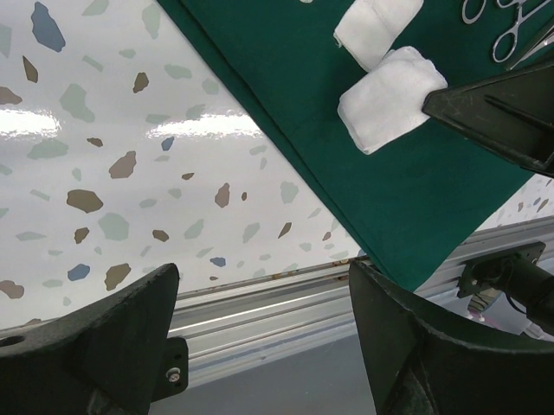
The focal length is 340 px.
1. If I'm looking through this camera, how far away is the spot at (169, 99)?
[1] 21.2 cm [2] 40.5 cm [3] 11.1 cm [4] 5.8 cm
[1] 21.2 cm
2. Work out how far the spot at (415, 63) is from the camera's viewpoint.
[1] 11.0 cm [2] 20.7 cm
[2] 20.7 cm
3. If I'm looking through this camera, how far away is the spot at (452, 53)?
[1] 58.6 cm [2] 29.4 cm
[2] 29.4 cm
